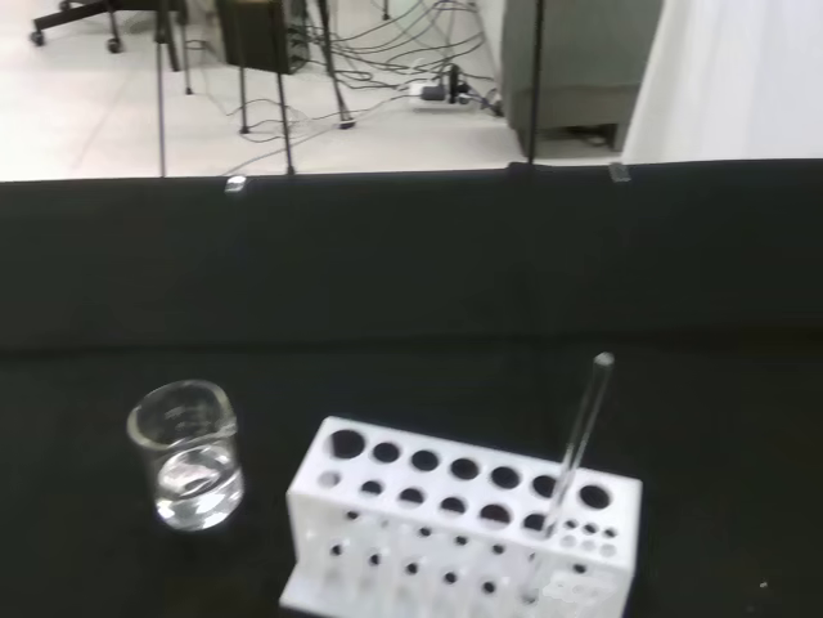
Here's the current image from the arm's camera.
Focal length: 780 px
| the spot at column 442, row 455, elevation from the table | 0.089 metres |
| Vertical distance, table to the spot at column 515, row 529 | 0.090 metres |
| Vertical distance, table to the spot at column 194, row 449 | 0.085 metres |
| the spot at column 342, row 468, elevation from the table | 0.087 metres |
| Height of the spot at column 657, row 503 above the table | 0.000 metres |
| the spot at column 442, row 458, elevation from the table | 0.089 metres |
